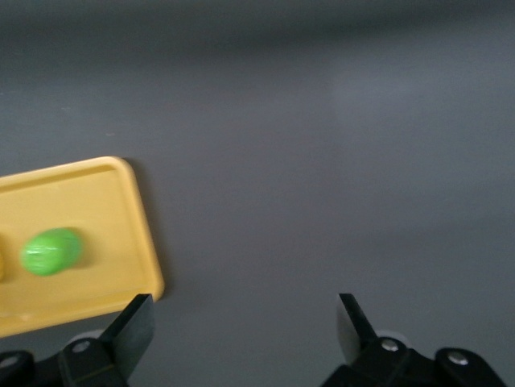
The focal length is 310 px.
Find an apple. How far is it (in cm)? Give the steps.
Location: (51, 251)
Edge pixels: (43, 231), (59, 271)
Apparent span = √((59 − 43)² + (271 − 231)²) = 43 px
True span ≈ 7.1 cm
Depth = focal length × true span / apparent span = 310 × 7.1 / 43 = 51.2 cm
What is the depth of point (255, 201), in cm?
55.6
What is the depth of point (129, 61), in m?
0.509
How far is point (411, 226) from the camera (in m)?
0.586
